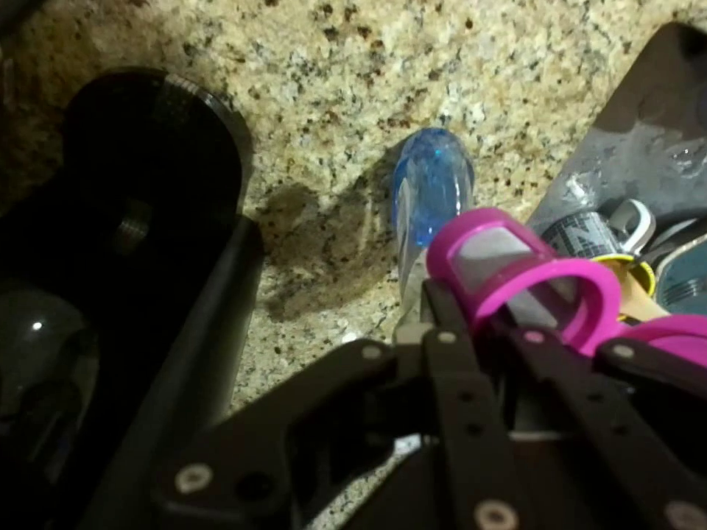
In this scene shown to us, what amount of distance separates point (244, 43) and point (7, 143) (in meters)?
0.205

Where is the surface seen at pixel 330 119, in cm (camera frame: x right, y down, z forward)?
(-1.6, -10.2, 37.7)

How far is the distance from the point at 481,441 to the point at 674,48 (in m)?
0.501

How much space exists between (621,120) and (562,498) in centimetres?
52.1

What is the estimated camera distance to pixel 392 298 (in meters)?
0.475

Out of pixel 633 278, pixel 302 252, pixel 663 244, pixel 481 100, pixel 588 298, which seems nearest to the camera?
pixel 588 298

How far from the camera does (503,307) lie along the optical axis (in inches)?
5.83

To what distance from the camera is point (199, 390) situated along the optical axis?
0.998ft

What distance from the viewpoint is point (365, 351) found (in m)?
0.121

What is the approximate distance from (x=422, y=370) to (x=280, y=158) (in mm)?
303

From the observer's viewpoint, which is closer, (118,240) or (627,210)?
(118,240)

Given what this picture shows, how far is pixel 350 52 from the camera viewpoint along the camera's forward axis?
348mm

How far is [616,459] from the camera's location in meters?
0.080

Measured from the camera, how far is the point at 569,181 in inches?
22.17

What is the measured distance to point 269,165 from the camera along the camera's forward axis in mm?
403

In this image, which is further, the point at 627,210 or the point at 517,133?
the point at 627,210

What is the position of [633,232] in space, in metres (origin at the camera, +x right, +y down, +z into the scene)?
(0.275, -0.032, 0.524)
